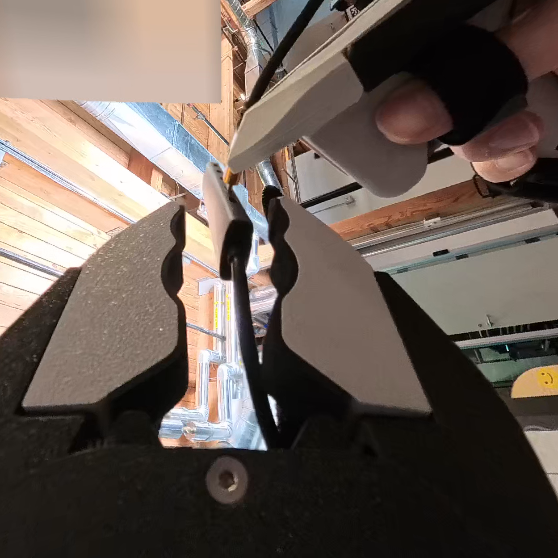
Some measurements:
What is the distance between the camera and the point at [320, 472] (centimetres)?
5.6 centimetres
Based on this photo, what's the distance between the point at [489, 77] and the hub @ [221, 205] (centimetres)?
9.0 centimetres
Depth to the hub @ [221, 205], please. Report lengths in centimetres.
12.9 centimetres
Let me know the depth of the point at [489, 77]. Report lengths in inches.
4.1 inches
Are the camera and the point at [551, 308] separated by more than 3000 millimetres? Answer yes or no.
Yes
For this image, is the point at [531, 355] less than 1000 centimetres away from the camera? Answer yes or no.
Yes
